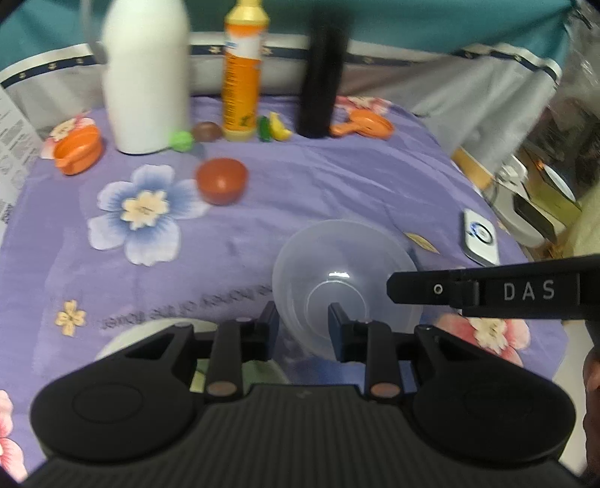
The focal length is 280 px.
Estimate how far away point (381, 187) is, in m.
0.399
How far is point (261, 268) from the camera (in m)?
0.284
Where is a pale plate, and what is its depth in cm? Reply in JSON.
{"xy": [124, 338], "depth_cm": 19.3}
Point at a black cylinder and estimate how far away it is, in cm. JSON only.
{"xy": [324, 71], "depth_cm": 36.7}
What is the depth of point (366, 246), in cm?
16.7
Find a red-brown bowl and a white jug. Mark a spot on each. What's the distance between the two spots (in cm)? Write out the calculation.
Red-brown bowl: at (222, 180), depth ≈ 32.6 cm
White jug: at (146, 75), depth ≈ 28.5 cm
Gap in the image plane ≈ 18.8 cm
Depth gap = 32.6 - 28.5 = 4.1 cm
Distance = sqrt(gap in the image plane^2 + depth gap^2) = sqrt(18.8^2 + 4.1^2) = 19.2 cm
